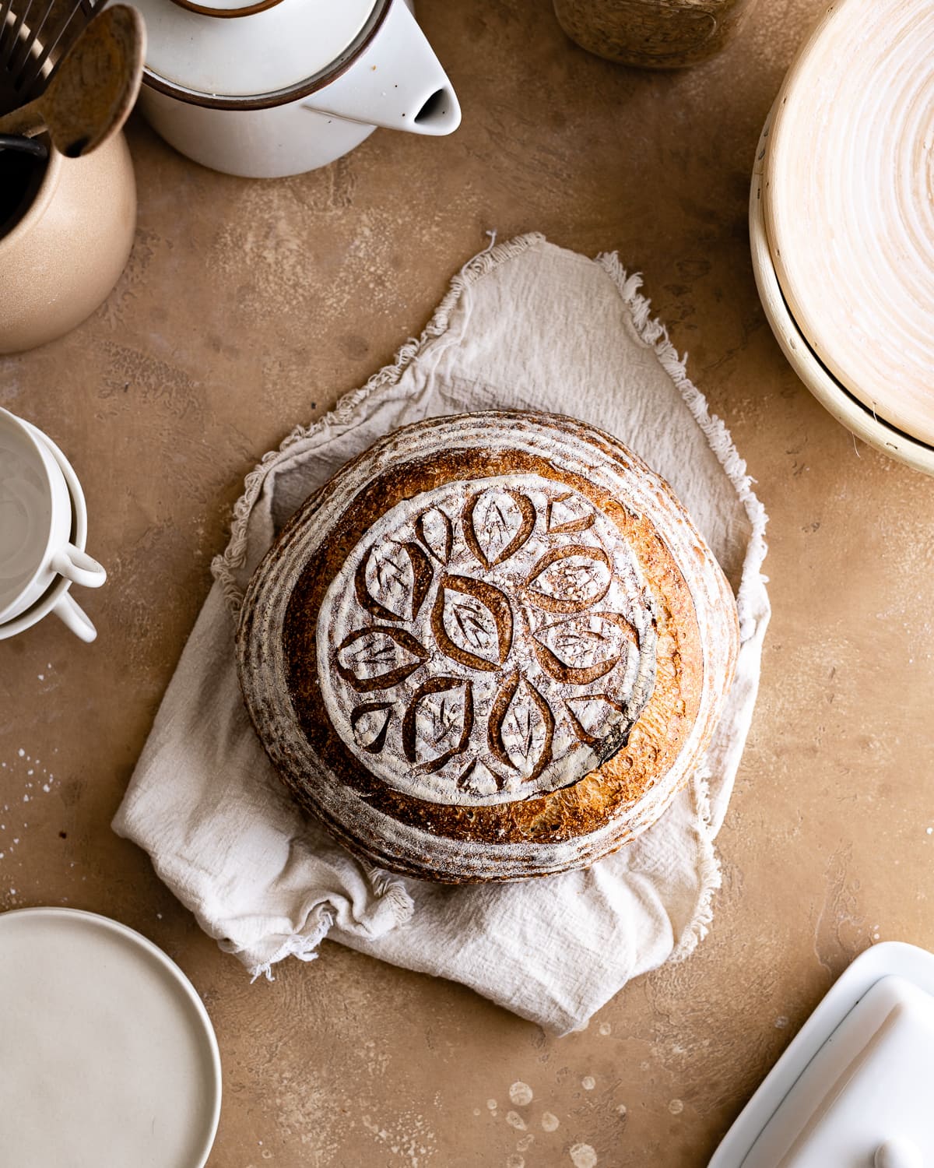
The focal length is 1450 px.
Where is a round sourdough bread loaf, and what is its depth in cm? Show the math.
Location: (489, 647)
Edges: (254, 724), (721, 574)
Apparent span = √((721 − 254)² + (724 − 574)²) = 490 px
Actual span ≈ 21.9 cm
Depth = focal length × actual span ÷ apparent span = 1450 × 21.9 ÷ 490 = 64.8 cm
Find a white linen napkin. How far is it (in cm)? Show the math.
Location: (294, 860)
Edges: (364, 948), (604, 258)
Apparent span = √((604 − 364)² + (948 − 258)²) = 731 px
Actual span ≈ 37.0 cm
Depth = focal length × actual span ÷ apparent span = 1450 × 37.0 ÷ 731 = 73.4 cm
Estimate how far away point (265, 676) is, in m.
0.673
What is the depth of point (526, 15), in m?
0.765
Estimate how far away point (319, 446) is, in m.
0.743
